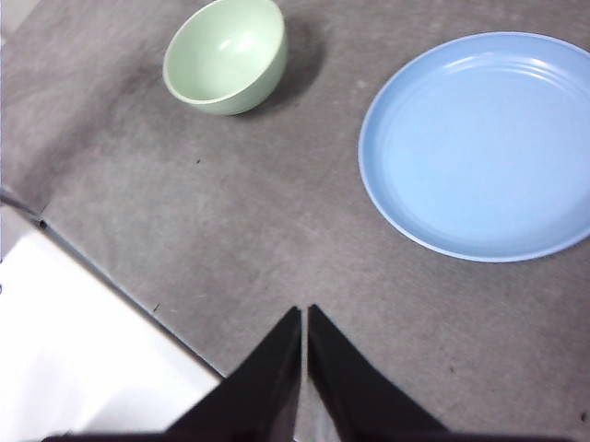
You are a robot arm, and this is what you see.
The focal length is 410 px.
1. Is the plate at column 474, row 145 positioned to the left or right of the gripper in this frame?
Right.
2. At what distance from the camera does the plate appear?
34.9 cm.
3. to point at the green bowl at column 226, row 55 how must the gripper move in left right and up down
Left by 8.7 cm, up by 7.5 cm.
4. How much does the wrist need to advance for the fingertips to be even with the green bowl?
41.0 cm.
5. Homework: in the wrist camera image, how far above or below the gripper axis is the plate?
Up by 0.4 cm.
